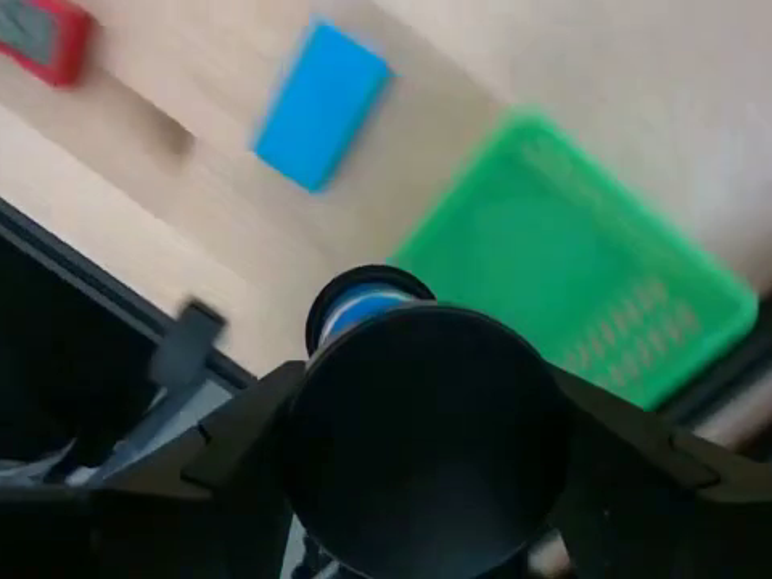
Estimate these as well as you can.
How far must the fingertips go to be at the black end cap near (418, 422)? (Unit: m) 0.025
